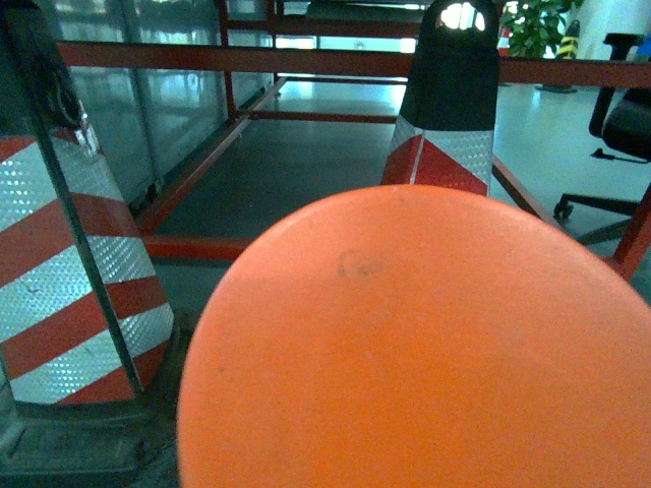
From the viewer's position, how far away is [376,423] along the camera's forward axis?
0.073 metres

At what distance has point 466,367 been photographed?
7.9cm

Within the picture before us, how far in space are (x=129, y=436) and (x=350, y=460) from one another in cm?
69.7

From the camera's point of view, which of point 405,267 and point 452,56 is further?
point 452,56

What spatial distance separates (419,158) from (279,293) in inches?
18.50

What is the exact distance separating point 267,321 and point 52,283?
0.580 m

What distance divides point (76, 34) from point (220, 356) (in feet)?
4.033

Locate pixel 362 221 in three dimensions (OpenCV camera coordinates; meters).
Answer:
(0.008, -0.008, 0.104)

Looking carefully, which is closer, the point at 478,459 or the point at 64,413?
the point at 478,459

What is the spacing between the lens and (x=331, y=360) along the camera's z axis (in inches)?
3.09

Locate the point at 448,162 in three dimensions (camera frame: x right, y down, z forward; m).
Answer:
(0.148, -0.118, 0.526)

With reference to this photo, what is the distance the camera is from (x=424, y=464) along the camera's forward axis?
0.069 meters

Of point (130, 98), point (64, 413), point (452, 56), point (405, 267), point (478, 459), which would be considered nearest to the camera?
point (478, 459)

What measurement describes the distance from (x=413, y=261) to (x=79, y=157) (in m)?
0.563

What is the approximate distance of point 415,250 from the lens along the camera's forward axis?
97 mm

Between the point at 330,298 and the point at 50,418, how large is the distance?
0.744 meters

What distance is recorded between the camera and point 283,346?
3.15 inches

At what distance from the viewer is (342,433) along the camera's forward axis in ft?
0.232

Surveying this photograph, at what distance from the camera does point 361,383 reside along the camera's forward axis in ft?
0.253

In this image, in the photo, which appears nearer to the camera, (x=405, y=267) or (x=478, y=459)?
(x=478, y=459)

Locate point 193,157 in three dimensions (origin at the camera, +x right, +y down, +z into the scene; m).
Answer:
(-0.587, -0.409, 1.738)

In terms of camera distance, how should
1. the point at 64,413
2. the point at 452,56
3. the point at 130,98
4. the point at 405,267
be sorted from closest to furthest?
the point at 405,267, the point at 452,56, the point at 64,413, the point at 130,98

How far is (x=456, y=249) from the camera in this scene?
3.82 inches
